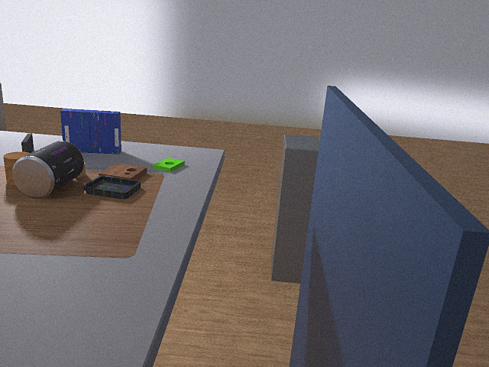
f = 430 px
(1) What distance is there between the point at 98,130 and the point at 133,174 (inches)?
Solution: 8.0 inches
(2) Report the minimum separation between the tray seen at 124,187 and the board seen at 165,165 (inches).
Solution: 4.1 inches
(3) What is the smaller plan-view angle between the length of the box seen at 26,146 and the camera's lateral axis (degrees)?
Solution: 74 deg
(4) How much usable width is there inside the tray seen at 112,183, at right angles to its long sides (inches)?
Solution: 2.3 inches
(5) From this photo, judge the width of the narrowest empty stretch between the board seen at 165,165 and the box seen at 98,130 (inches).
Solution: 4.6 inches
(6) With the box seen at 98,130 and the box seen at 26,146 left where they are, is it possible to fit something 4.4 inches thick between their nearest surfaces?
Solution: no
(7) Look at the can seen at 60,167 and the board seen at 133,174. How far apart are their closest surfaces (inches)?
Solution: 1.2 inches
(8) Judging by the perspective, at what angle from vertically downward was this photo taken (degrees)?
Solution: 70 deg
